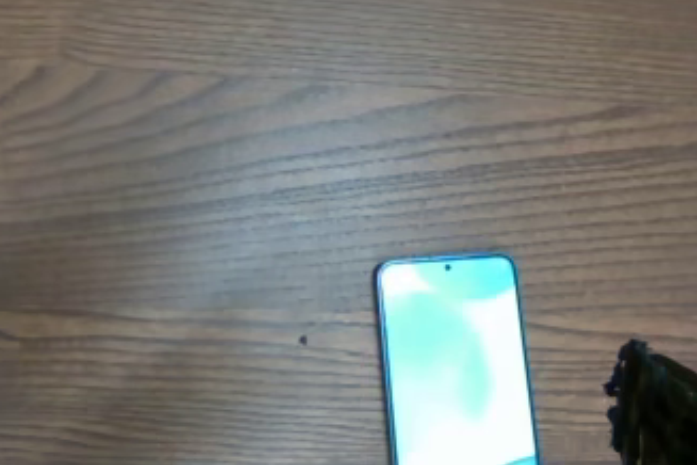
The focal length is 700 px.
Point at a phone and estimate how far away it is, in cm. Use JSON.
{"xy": [455, 363], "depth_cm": 34.7}
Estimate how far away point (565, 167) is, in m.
0.39
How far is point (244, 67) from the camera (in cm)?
37.0
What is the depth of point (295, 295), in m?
0.35
